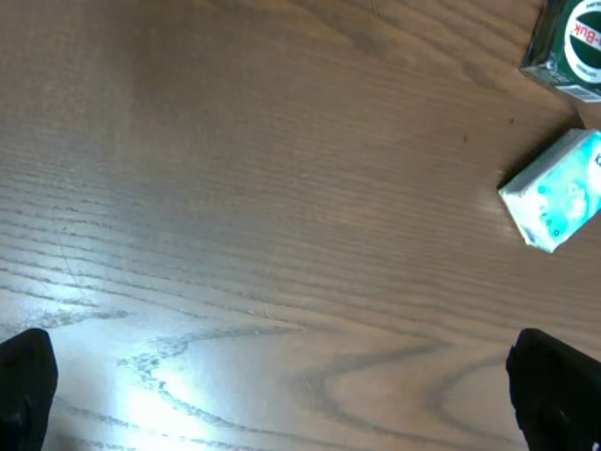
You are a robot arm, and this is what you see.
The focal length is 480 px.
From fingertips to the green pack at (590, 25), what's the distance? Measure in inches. Measured at the fingertips, my distance to the green pack at (590, 25) is 12.9 inches.
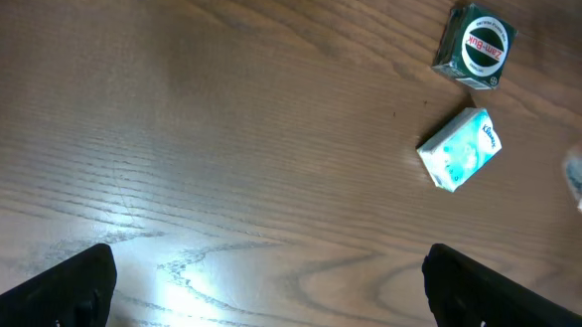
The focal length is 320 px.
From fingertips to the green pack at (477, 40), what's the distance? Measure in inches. Measured at the fingertips, my distance to the green pack at (477, 40) is 12.7 inches.
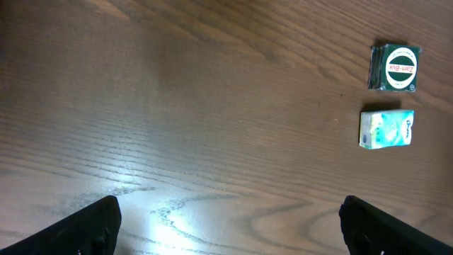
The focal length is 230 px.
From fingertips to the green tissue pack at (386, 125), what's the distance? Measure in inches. Measured at the fingertips, my distance to the green tissue pack at (386, 125) is 12.9 inches.
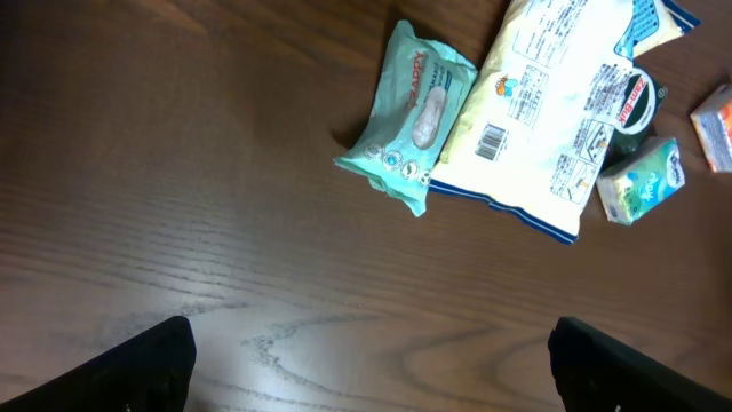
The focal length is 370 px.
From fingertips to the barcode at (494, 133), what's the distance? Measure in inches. Measured at the fingertips, my distance to the barcode at (494, 133) is 8.4 inches.
